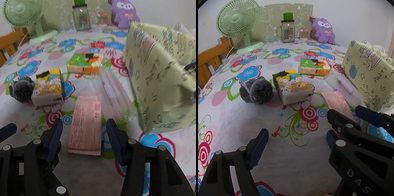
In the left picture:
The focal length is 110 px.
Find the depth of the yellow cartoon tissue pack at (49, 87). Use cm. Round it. Seen from the camera, the yellow cartoon tissue pack at (49, 87) lies at a depth of 17 centimeters.
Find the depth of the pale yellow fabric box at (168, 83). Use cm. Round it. Seen from the camera, the pale yellow fabric box at (168, 83) lies at a depth of 6 centimeters.
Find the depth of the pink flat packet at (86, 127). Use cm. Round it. Seen from the camera, the pink flat packet at (86, 127) lies at a depth of 13 centimeters.
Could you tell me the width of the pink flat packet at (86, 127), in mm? The breadth of the pink flat packet at (86, 127) is about 40 millimeters.
